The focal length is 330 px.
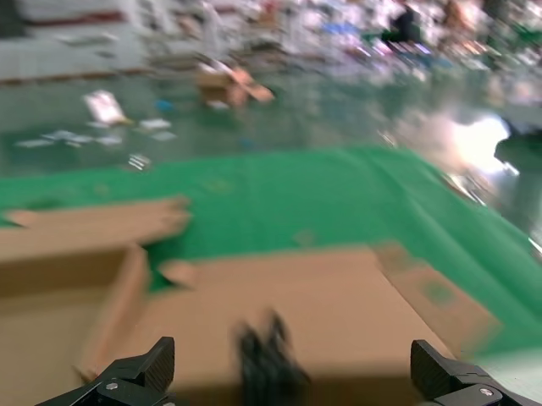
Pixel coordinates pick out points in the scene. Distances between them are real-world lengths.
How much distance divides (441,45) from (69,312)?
5.85 meters

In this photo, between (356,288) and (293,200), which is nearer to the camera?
(356,288)

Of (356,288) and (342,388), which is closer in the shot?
(342,388)

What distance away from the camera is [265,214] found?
0.54m

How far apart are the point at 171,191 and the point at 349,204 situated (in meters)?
0.33

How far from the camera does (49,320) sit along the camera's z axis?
1.200 feet

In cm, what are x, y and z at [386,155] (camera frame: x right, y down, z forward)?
(24.2, -10.6, 70.6)

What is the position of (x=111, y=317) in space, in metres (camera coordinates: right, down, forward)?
(-0.143, 0.100, 0.291)

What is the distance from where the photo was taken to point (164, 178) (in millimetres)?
684

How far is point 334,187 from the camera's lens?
60.2cm

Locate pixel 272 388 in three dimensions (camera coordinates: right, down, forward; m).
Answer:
(0.000, 0.116, 0.209)

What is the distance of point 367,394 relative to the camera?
0.814ft

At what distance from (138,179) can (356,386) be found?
1.919ft

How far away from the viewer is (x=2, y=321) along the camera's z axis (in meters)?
0.37

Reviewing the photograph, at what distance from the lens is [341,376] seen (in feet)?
0.81

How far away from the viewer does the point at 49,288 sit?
1.328 ft

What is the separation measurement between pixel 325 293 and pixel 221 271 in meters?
0.14

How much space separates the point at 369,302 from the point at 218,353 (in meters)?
0.16

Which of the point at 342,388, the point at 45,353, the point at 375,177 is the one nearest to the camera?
the point at 342,388

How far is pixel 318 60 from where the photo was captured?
5.17m

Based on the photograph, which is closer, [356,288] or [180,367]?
[180,367]

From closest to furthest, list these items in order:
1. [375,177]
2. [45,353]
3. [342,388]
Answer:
[342,388] → [45,353] → [375,177]

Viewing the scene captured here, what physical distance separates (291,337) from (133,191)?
0.47 metres
